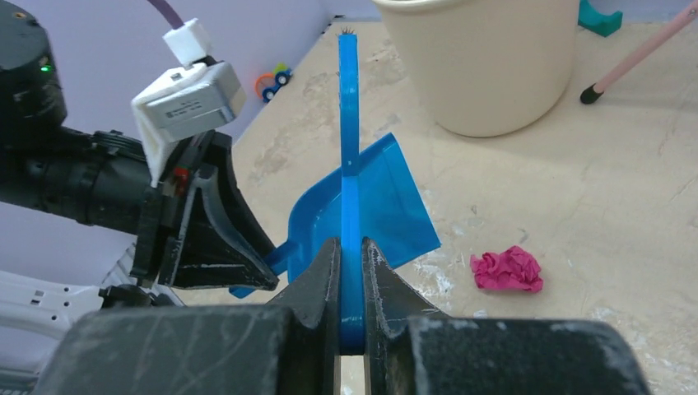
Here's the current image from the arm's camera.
<question>What is the length of the pink scrap at its widest or tallest, whichever is longer? Measure in cm. Roughly is fine. Reply in plain English.</question>
<answer>It's about 7cm long.</answer>
